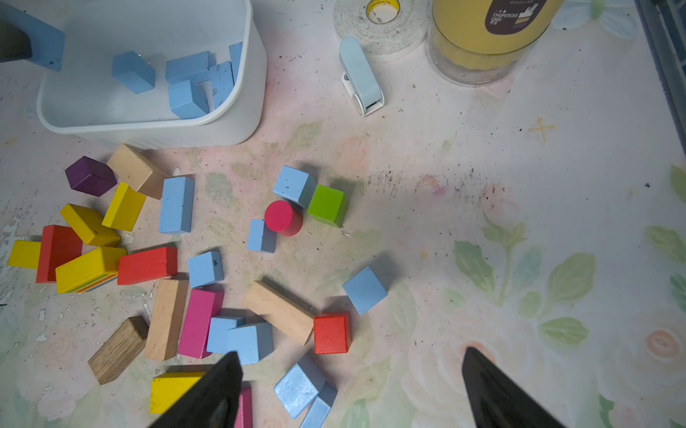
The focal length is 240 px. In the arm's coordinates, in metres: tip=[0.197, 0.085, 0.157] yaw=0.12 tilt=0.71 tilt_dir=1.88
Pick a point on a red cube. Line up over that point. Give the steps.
Red cube: at (332, 324)
Where the gripper would land: (372, 314)
Error right in the picture ≈ -0.034 m
Error up in the picture ≈ -0.005 m
Picture right, in the arm's axes = (cos(yaw), sin(yaw)) = (cos(0.12), sin(0.12)) = (0.993, 0.120)
Picture up, in the arm's axes = (-sin(yaw), cos(yaw)) = (-0.120, 0.993)
Move = error right × picture right + error up × picture up = -0.034 × (0.993, 0.120) + (-0.005) × (-0.120, 0.993) = (-0.033, -0.009) m
New position = tip + move = (0.197, 0.085) + (-0.033, -0.009) = (0.164, 0.076) m
Distance to move = √((-0.033)² + (-0.009)²) = 0.034 m
Lined up before moving (within 0.02 m)? 0.034 ≥ 0.02, so no
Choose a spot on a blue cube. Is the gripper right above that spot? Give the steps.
Blue cube: at (132, 70)
Where the gripper would land: (372, 314)
Error right in the picture ≈ -0.294 m
Error up in the picture ≈ 0.270 m
Picture right, in the arm's axes = (cos(yaw), sin(yaw)) = (cos(0.12), sin(0.12)) = (0.993, 0.120)
Picture up, in the arm's axes = (-sin(yaw), cos(yaw)) = (-0.120, 0.993)
Move = error right × picture right + error up × picture up = -0.294 × (0.993, 0.120) + 0.270 × (-0.120, 0.993) = (-0.324, 0.233) m
New position = tip + move = (0.197, 0.085) + (-0.324, 0.233) = (-0.127, 0.318) m
Distance to move = √((-0.324)² + 0.233²) = 0.399 m
Lined up (within 0.02 m)? 0.399 ≥ 0.02, so no
